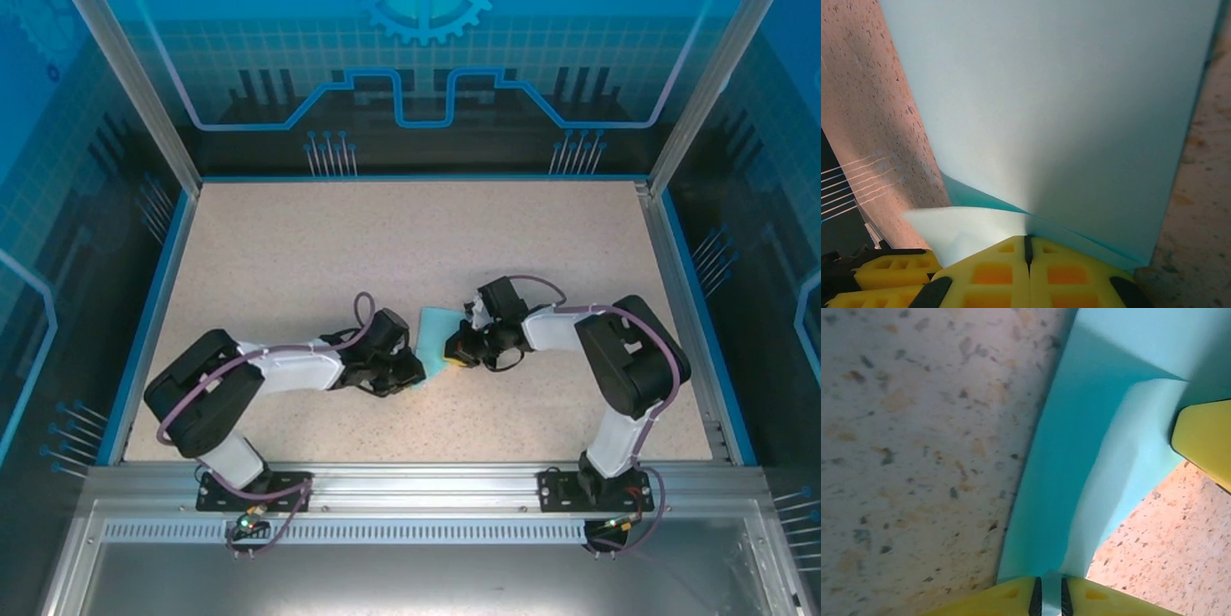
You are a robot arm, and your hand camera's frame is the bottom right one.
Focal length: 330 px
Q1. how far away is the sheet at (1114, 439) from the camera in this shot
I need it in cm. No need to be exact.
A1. About 10 cm.

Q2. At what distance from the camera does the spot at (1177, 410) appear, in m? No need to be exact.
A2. About 0.11 m.

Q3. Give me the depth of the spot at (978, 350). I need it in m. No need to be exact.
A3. About 0.07 m.

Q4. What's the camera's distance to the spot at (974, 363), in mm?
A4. About 71 mm.

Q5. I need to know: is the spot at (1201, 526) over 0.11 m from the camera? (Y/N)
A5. Y.

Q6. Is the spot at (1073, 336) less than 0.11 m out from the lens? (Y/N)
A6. Y.

